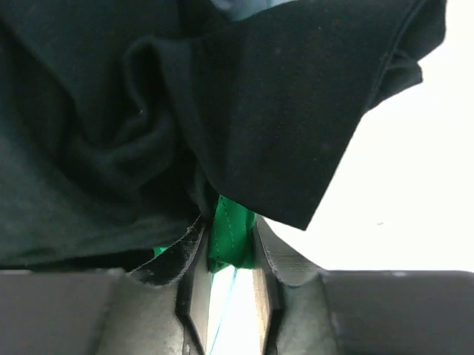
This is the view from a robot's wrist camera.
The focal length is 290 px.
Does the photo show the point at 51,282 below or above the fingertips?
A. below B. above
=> A
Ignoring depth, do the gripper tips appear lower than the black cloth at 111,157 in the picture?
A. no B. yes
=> B
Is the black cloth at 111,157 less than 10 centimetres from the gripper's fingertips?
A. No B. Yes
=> B
